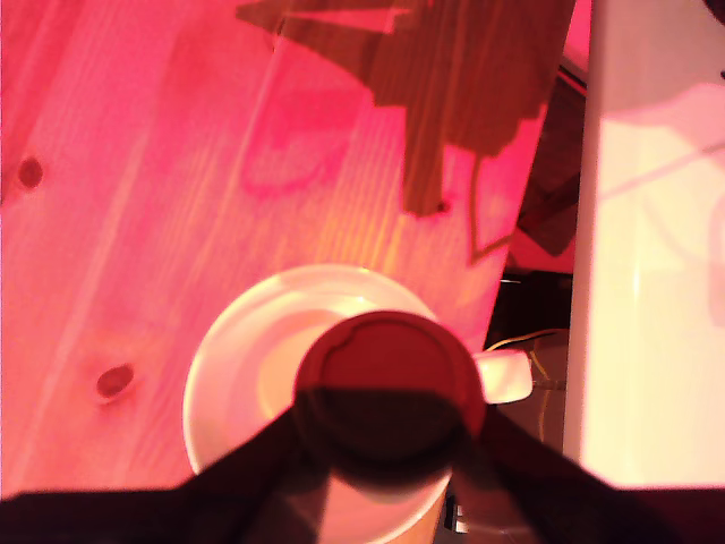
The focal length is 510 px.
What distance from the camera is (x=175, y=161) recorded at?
243 millimetres

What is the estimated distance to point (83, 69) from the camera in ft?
0.81

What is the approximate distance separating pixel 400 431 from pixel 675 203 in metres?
0.22

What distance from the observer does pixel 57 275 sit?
0.764 ft

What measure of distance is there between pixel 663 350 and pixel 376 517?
151 millimetres

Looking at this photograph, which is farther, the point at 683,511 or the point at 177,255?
the point at 177,255

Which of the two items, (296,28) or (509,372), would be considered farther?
(296,28)

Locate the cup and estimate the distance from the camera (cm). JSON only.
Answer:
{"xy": [244, 373], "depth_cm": 16.1}

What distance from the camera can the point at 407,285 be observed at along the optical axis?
9.38 inches

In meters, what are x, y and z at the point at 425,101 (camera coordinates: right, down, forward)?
(0.031, -0.084, 0.252)

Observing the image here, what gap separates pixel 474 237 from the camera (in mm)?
243

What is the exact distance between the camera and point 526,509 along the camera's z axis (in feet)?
0.24

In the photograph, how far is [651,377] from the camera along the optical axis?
22.5 centimetres

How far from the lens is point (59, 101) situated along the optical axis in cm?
24.5

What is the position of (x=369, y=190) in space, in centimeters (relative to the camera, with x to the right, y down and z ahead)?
(0.4, -3.9, 24.4)

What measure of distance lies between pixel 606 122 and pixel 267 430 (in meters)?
0.22

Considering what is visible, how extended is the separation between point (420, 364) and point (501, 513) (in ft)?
0.09

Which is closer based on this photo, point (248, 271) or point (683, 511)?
point (683, 511)

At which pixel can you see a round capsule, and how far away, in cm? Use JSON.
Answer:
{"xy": [392, 373], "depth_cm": 8.5}
